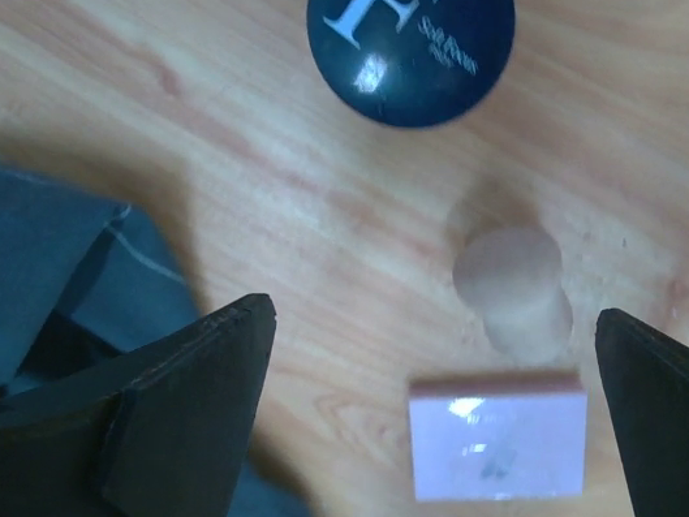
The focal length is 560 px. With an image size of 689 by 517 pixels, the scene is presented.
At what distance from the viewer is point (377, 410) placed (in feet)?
0.804

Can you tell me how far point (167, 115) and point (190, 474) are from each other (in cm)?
14.5

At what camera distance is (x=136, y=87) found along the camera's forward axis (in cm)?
21.4

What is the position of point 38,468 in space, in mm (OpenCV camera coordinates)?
(-34, 24, 70)

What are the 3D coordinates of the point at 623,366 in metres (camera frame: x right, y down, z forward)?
(0.063, 0.025, 0.119)

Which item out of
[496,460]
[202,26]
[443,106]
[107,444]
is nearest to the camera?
[107,444]

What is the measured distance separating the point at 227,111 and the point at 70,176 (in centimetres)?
6.7

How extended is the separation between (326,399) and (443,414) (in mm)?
51

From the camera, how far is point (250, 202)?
0.222 metres

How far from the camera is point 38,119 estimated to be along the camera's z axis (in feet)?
0.734

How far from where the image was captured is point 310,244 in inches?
8.82

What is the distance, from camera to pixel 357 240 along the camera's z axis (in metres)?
0.220

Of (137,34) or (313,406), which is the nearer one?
(137,34)

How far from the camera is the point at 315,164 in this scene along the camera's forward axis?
21.3cm

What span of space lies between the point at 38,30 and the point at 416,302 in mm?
167

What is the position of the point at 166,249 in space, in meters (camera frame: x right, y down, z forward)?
(-0.063, -0.003, 0.216)

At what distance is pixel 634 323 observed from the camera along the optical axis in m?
0.118

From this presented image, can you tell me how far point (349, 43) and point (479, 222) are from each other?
0.268 ft

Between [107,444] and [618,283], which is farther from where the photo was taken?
[618,283]

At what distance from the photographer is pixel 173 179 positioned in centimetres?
22.4

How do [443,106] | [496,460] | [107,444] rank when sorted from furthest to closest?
[496,460], [443,106], [107,444]

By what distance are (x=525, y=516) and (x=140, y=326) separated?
18.8cm
